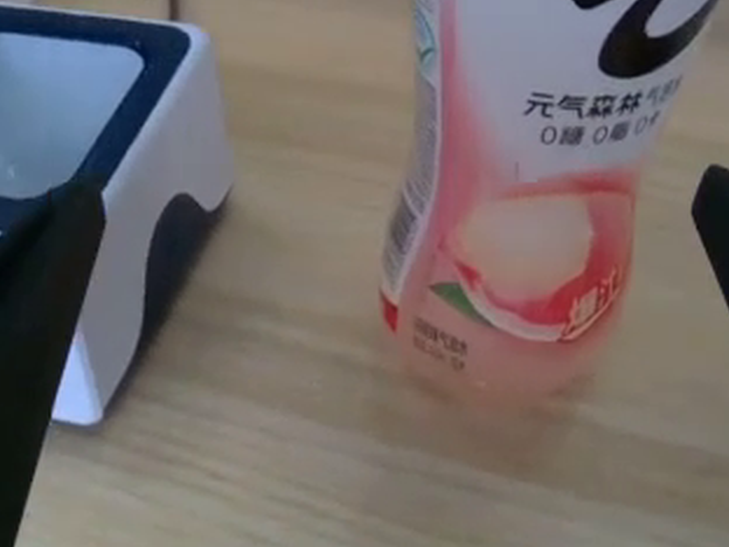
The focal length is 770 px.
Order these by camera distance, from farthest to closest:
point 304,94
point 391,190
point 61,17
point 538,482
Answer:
point 304,94 > point 391,190 > point 61,17 > point 538,482

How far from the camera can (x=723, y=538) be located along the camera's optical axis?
194mm

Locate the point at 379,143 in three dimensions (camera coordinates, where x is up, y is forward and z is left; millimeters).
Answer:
(52, 306, -6)

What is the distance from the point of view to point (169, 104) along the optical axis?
212 millimetres

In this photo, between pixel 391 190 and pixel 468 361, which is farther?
pixel 391 190

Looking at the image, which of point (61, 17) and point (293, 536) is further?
point (61, 17)

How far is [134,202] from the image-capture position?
0.199 m

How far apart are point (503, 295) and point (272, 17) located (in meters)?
0.263

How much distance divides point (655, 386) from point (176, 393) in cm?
13.7

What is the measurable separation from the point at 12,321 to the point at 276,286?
0.163 meters

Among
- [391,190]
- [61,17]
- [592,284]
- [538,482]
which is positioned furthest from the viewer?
[391,190]

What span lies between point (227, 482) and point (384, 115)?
6.94 inches

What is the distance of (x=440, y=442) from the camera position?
211 millimetres

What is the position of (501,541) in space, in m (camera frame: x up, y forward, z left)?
(-0.065, 0.192, -0.033)

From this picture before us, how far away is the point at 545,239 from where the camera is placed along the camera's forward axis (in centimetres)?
16.4

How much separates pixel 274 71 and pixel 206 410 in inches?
7.25

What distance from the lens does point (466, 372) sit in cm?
19.4

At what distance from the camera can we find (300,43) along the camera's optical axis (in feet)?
1.197

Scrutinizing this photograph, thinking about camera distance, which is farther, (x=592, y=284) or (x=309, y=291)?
(x=309, y=291)

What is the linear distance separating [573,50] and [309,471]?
12.6 cm

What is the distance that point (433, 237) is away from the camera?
0.576ft

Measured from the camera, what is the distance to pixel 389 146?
0.305 m

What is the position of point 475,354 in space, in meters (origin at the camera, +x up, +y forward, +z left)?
(-0.019, 0.188, -0.027)
